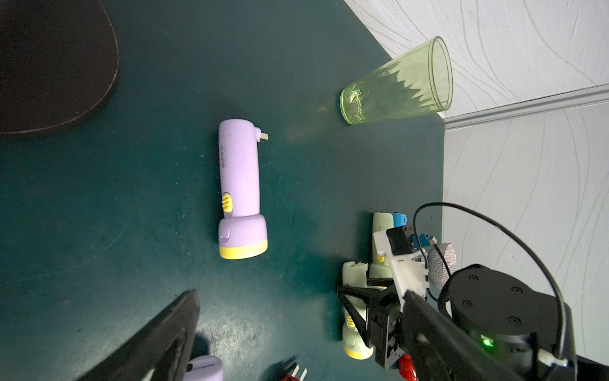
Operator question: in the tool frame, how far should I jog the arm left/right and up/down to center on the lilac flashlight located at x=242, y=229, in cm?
Left 5.3 centimeters, down 3.2 centimeters.
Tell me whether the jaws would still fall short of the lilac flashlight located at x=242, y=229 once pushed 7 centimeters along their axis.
Yep.
